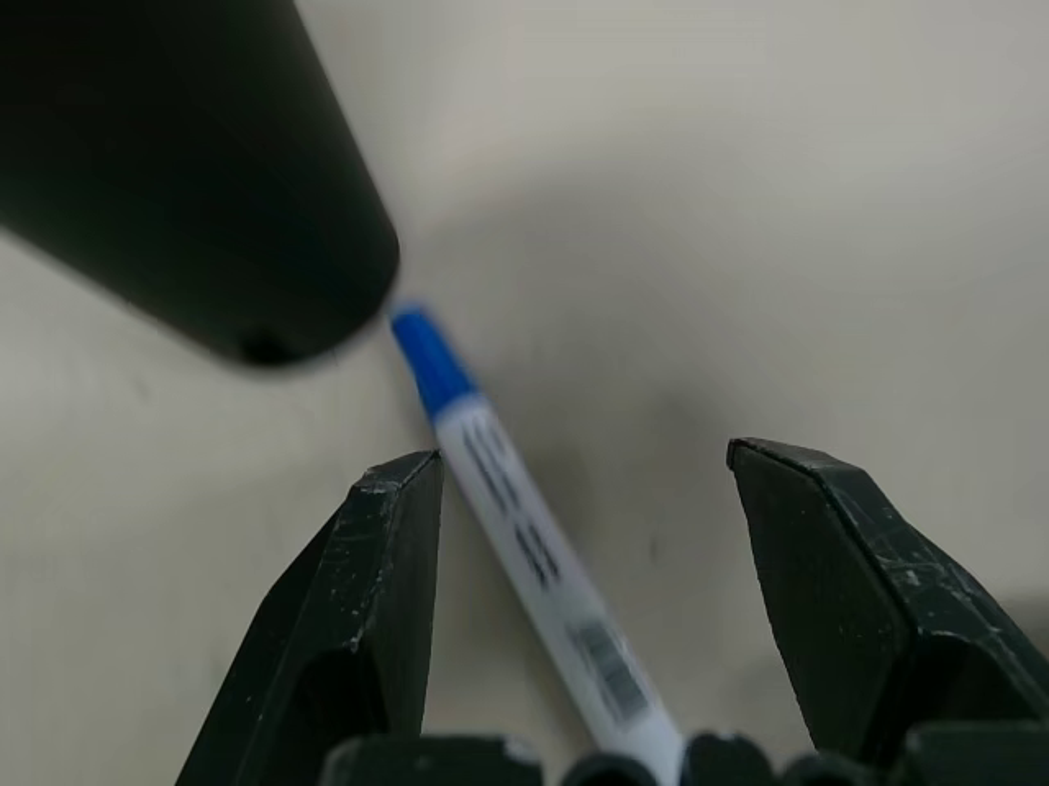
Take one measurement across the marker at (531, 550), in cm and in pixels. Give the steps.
Physical span ≈ 1.3 cm
Edges: (504, 566), (560, 534)
Span in pixels = √((560 - 504)² + (566 - 534)²) = 64 px
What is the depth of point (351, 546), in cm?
7.0
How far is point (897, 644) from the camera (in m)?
0.061
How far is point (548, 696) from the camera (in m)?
0.124
